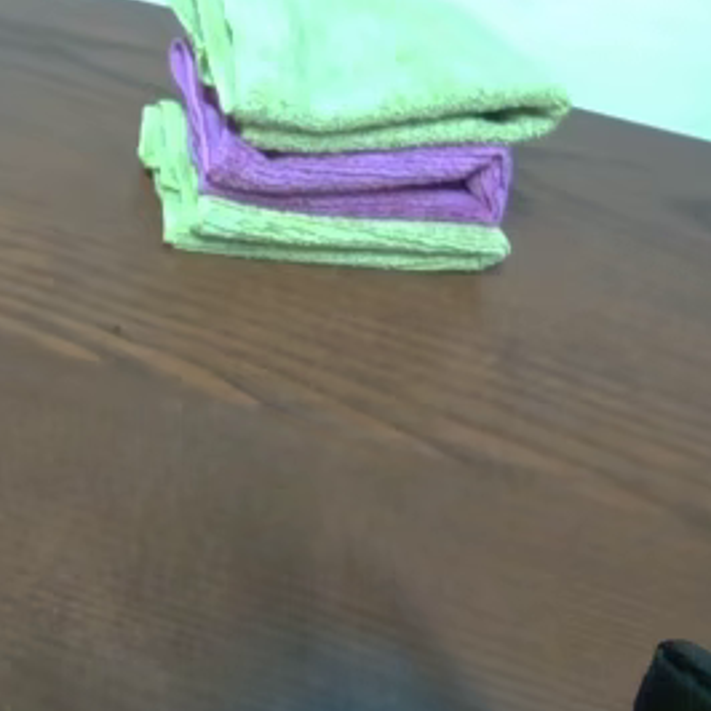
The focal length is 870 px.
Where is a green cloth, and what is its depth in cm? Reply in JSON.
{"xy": [351, 65], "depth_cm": 35.2}
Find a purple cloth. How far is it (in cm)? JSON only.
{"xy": [442, 183], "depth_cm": 37.5}
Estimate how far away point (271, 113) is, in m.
0.331
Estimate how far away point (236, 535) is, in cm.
28.1
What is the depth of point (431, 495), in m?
0.306
